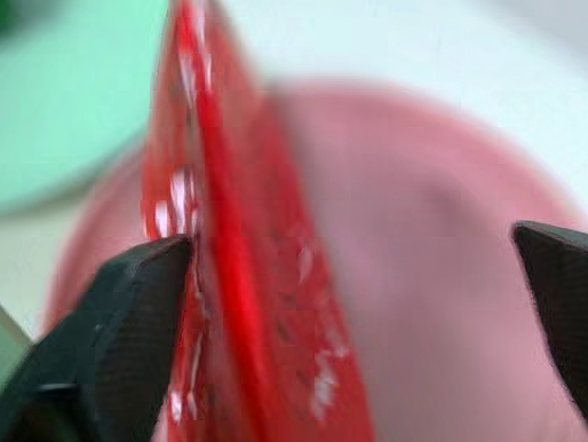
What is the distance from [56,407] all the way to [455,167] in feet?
0.534

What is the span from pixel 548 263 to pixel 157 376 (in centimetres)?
7.6

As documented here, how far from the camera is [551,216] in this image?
0.557 ft

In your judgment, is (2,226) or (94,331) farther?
(2,226)

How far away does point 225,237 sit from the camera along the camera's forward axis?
115mm

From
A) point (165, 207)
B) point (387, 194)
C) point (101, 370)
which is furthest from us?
point (387, 194)

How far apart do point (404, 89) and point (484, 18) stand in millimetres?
90

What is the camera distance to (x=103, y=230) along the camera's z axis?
5.94 inches

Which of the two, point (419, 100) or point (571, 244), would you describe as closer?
point (571, 244)

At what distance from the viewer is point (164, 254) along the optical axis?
8.6 centimetres

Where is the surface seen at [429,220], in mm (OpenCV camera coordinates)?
(52, 0, 171)

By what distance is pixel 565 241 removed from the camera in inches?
3.22

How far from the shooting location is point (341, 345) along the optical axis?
136 mm

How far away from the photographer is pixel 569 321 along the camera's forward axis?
80mm

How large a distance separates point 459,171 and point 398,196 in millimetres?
28

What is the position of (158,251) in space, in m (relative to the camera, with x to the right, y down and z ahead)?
(-0.025, 0.006, 0.085)

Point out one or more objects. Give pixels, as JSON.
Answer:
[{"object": "slice", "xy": [217, 289]}]

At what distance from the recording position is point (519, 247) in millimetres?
99
